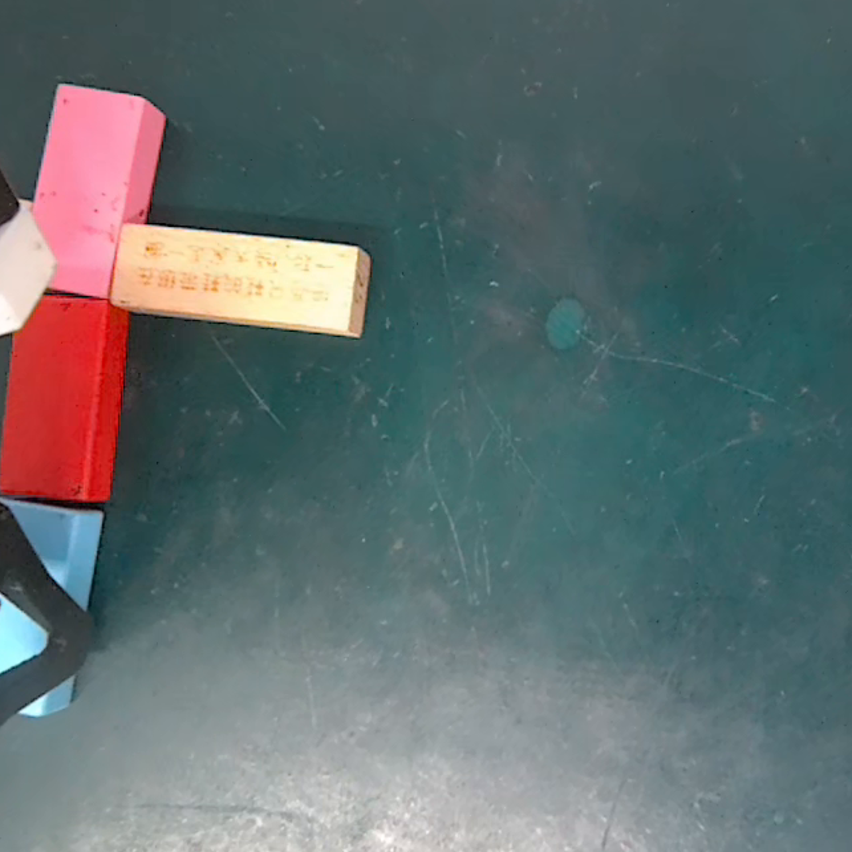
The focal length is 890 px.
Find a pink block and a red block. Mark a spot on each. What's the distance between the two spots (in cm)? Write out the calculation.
Pink block: at (94, 190), depth ≈ 28.2 cm
Red block: at (65, 396), depth ≈ 28.1 cm
Offset across the image ≈ 6.1 cm
Depth offset = 28.2 − 28.1 = 0.1 cm
Total distance = √(offset across the image² + depth offset²) = √(6.1² + 0.1²) = 6.1 cm
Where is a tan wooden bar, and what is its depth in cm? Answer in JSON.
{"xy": [244, 283], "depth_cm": 27.8}
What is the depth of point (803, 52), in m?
0.293
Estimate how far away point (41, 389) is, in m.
0.281
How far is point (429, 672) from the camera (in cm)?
28.2
